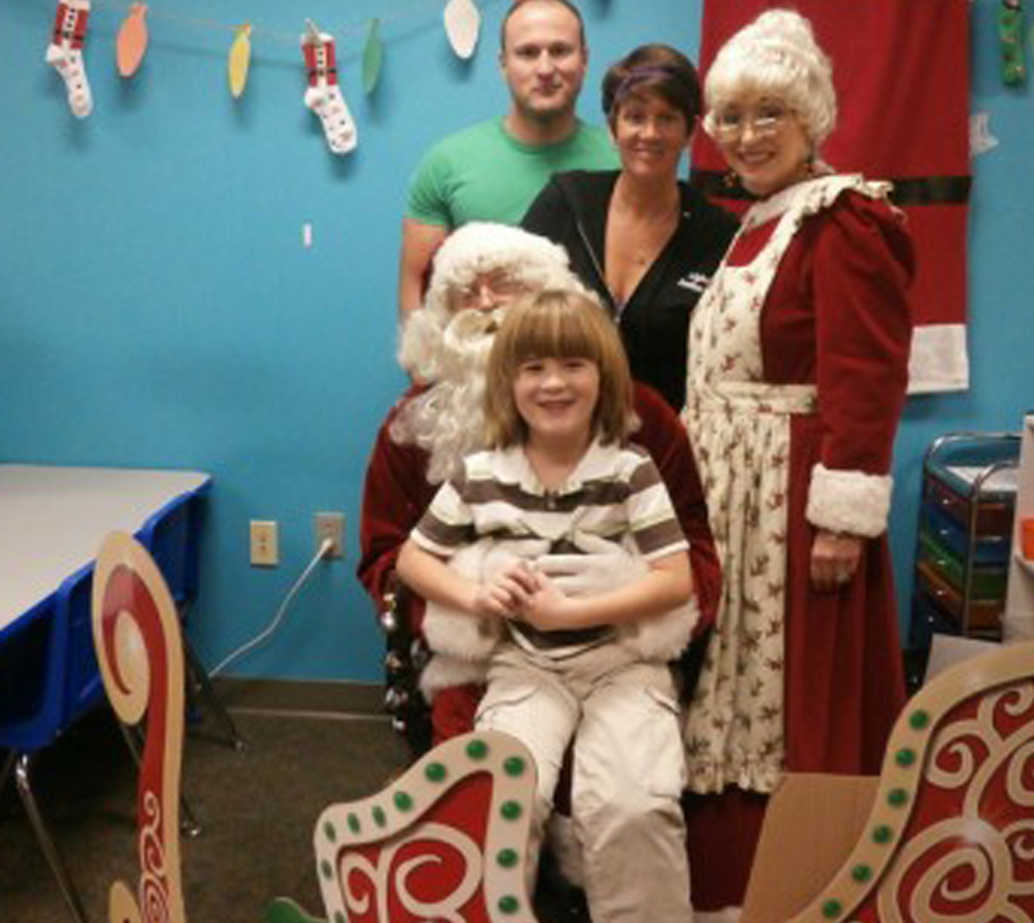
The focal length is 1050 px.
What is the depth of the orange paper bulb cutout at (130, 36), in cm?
242.6
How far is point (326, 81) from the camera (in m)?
2.416
